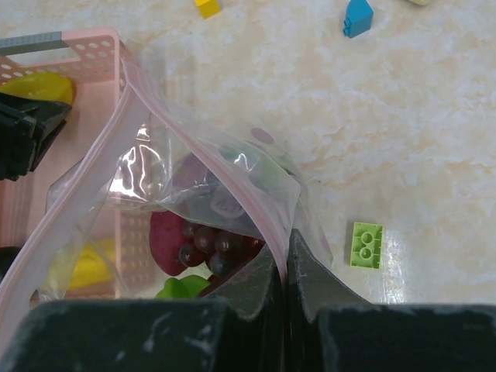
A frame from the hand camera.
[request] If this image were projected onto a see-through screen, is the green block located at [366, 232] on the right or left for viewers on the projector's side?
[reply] Right
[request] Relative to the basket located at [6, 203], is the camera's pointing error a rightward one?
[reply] Yes
